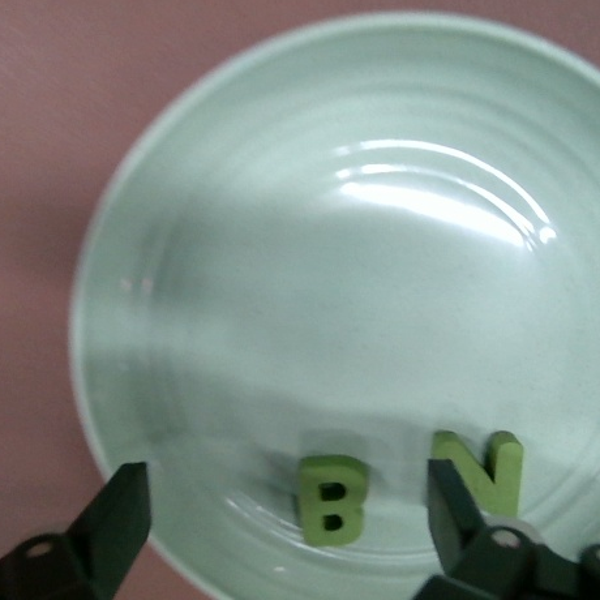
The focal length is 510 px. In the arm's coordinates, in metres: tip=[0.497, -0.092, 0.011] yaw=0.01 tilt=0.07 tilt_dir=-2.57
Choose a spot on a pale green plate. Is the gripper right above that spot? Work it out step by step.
Pale green plate: at (398, 275)
Going straight down, the gripper lands at: (292, 451)
Error right in the picture: about 0.037 m
Error up in the picture: about 0.063 m
Picture right, in the arm's axes = (cos(yaw), sin(yaw)) = (cos(0.01), sin(0.01)) = (1.000, 0.010)
Picture up, in the arm's axes = (-sin(yaw), cos(yaw)) = (-0.010, 1.000)
Move = error right * picture right + error up * picture up = 0.037 * (1.000, 0.010) + 0.063 * (-0.010, 1.000) = (0.036, 0.063) m
Target = tip + move = (0.497, -0.092) + (0.036, 0.063) = (0.533, -0.029) m
Length of the move = sqrt(0.036^2 + 0.063^2) = 0.073 m
Lined up (within 0.02 m)? 0.073 >= 0.02, so no
